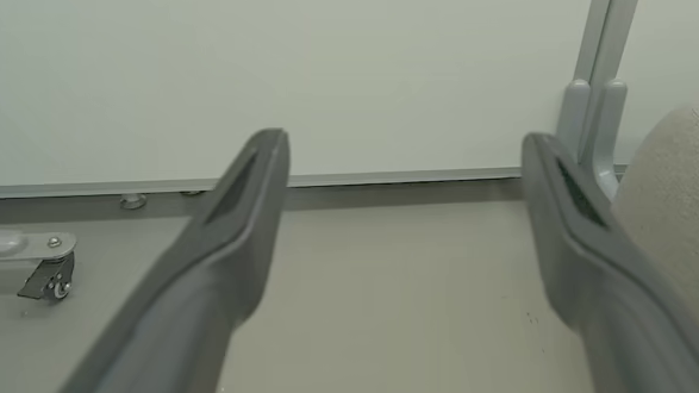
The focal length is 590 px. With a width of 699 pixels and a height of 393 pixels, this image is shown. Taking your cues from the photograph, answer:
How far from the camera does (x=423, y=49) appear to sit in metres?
0.801

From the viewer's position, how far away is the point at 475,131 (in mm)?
890

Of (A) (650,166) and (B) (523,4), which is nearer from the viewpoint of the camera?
(A) (650,166)

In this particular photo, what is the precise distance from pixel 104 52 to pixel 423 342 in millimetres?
545

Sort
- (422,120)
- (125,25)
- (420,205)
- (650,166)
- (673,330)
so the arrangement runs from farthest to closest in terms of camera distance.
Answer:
(420,205) → (422,120) → (125,25) → (650,166) → (673,330)

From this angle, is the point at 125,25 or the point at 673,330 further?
the point at 125,25

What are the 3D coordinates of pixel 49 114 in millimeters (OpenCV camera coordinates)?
(-395, -108, 787)

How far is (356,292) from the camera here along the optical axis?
81.6 cm

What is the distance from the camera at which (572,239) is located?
3.06 inches

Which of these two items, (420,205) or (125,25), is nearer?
(125,25)

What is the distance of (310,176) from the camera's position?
89.5cm

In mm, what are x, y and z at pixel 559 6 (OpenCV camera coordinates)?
(298, -268, 787)

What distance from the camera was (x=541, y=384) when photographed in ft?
2.317

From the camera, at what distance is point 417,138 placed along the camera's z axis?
88.1 centimetres

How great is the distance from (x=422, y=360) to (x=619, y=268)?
2.245 feet

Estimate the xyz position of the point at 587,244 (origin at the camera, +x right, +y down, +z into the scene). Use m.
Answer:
(0.031, 0.006, 0.075)

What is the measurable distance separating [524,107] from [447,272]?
275 millimetres

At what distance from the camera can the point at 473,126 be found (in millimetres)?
884

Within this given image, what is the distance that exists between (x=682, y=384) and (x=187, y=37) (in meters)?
0.764

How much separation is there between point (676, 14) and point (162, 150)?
77.9 centimetres

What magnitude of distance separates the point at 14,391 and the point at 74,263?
16.1cm

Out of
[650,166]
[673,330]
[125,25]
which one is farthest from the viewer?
[125,25]

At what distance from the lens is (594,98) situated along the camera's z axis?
87.9cm
